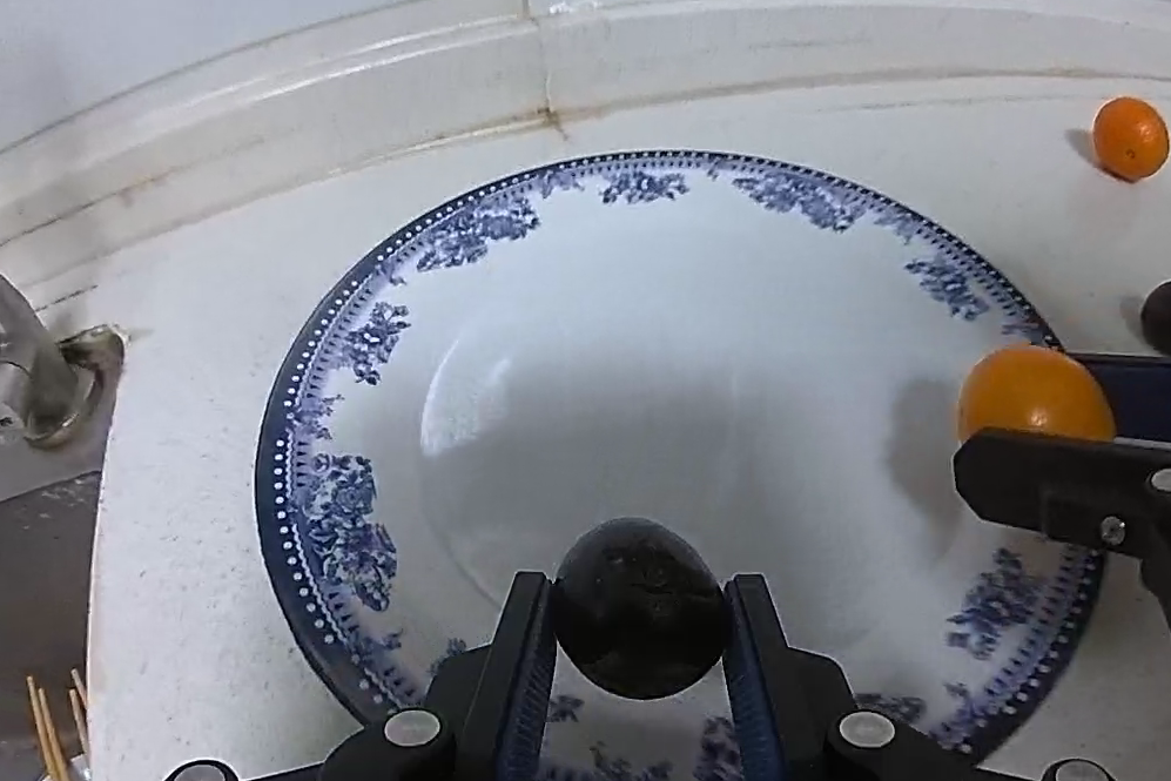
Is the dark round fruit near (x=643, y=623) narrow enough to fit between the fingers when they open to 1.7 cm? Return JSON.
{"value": false}

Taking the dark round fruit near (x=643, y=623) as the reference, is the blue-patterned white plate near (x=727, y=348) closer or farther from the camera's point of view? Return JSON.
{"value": "farther"}

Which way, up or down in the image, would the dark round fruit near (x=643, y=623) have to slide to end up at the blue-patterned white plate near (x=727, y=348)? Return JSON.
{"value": "up"}

